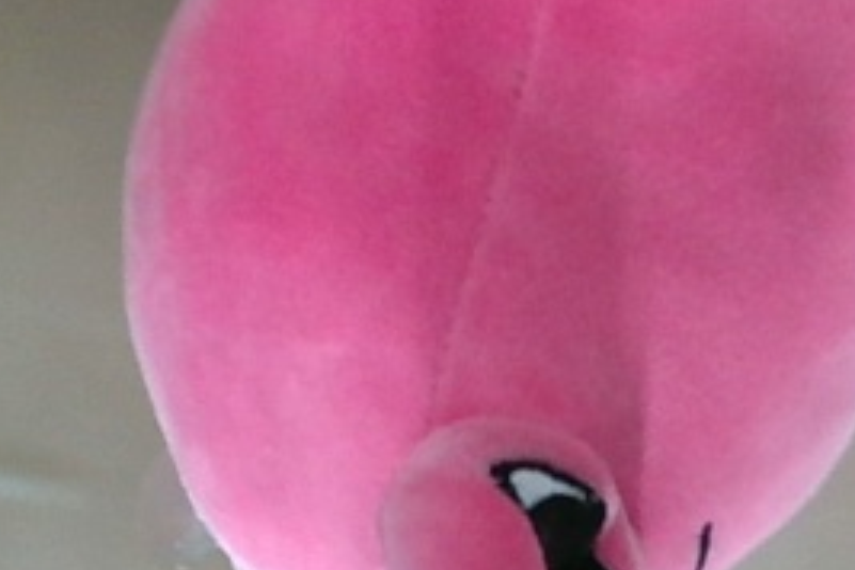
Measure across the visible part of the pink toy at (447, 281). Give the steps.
Real span: about 12.2 cm
Edges: (147, 94), (799, 501)
Span in the image = sqrt((799 - 147)^2 + (501 - 94)^2) = 769 px
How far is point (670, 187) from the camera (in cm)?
17.4
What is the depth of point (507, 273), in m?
0.17
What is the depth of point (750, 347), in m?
0.18
